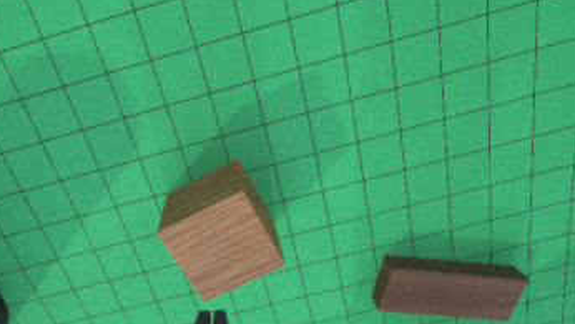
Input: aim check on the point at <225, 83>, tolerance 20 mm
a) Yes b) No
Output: b)
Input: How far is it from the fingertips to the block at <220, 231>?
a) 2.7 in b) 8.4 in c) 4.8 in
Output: a)
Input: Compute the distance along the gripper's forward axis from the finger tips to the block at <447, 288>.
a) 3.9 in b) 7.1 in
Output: a)
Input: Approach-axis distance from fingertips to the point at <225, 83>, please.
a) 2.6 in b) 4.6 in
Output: b)
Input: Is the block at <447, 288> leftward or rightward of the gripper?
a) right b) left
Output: a)
